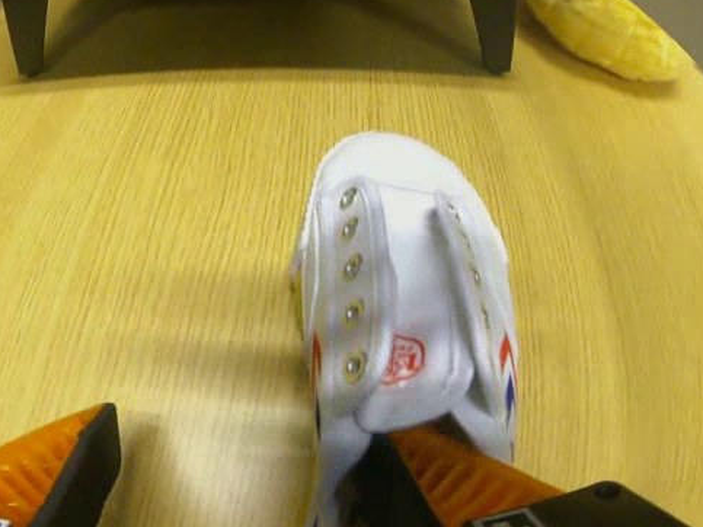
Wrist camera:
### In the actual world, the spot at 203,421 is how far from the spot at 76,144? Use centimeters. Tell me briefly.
The Euclidean distance from the spot at 203,421 to the spot at 76,144 measures 18.4cm.

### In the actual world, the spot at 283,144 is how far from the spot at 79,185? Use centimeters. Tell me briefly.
The Euclidean distance from the spot at 283,144 to the spot at 79,185 measures 11.0cm.

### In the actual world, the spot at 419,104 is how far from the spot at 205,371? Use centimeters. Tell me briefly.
The Euclidean distance from the spot at 419,104 to the spot at 205,371 measures 20.1cm.

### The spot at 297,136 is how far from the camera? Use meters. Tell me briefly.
From where the picture was taken, the spot at 297,136 is about 0.240m away.

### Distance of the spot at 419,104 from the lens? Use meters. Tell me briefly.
The distance between the lens and the spot at 419,104 is 0.261m.

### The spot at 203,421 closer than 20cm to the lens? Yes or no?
yes

